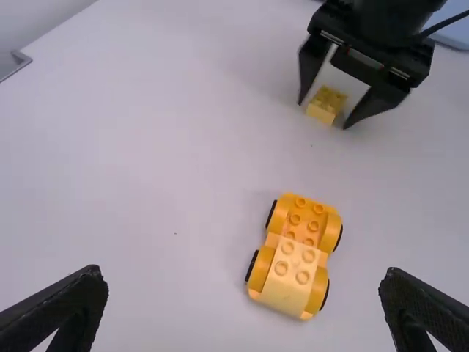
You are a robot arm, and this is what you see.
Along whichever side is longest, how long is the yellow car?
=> 9.1 cm.
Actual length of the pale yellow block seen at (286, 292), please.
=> 4.9 cm.
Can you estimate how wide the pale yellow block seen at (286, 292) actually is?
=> 3.0 cm.
